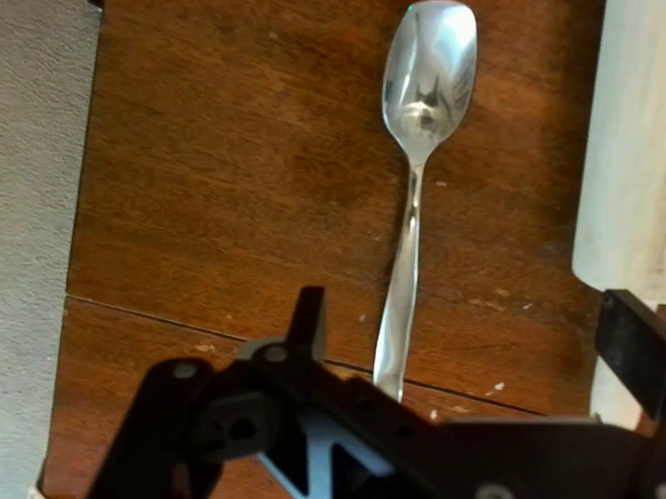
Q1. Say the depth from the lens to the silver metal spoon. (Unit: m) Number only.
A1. 0.213

